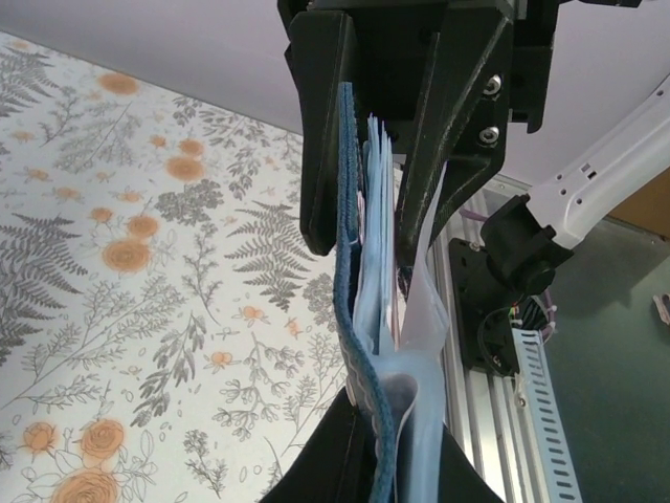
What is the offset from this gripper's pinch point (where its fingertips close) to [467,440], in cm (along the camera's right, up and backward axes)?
(11.9, -15.0, -33.6)

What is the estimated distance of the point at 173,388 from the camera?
0.386 m

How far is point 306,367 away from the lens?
1.426 feet

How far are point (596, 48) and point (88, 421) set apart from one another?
754mm

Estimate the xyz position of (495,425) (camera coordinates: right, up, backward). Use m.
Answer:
(0.166, -0.180, -0.453)

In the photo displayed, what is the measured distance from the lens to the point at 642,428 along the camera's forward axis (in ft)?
1.668

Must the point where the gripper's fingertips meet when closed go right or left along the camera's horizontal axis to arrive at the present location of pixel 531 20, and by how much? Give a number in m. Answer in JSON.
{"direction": "right", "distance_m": 0.057}

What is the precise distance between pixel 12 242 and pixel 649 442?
0.698 m

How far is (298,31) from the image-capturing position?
0.151 m

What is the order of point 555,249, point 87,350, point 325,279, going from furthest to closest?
1. point 325,279
2. point 555,249
3. point 87,350

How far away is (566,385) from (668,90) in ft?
1.099

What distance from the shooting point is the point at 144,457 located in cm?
34.6

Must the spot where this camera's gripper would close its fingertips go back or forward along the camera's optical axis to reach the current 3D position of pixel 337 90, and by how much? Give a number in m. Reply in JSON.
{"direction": "forward", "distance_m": 0.044}

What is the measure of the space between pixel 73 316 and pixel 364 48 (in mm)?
356

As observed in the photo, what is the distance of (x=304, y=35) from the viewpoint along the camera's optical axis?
5.91 inches

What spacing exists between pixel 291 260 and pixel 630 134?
0.360 metres

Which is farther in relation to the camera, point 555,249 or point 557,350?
point 557,350

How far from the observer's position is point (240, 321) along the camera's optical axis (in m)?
0.445

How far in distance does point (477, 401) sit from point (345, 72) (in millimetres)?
411

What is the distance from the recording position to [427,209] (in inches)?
4.92

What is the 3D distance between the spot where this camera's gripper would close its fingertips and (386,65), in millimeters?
122

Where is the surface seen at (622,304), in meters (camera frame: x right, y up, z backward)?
(0.442, -0.082, -0.657)

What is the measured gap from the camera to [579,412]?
19.48 inches

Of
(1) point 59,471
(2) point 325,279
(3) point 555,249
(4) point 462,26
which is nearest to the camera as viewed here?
(4) point 462,26

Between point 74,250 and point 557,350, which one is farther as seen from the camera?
point 557,350

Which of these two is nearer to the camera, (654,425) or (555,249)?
(555,249)

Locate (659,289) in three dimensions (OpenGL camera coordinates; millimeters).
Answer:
(547, -65, -715)
